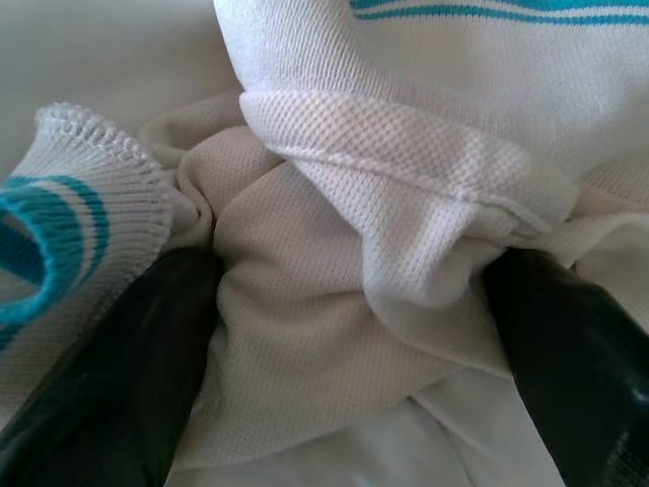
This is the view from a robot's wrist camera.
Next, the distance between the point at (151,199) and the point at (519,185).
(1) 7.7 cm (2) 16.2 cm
(1)
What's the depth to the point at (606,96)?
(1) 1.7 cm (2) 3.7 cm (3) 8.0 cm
(3)
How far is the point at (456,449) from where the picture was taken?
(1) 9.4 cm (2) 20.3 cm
(1)
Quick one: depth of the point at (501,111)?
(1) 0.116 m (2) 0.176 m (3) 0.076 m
(3)
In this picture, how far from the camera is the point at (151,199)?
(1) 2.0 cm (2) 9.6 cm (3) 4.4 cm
(2)
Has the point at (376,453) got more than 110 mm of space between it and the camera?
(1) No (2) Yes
(1)
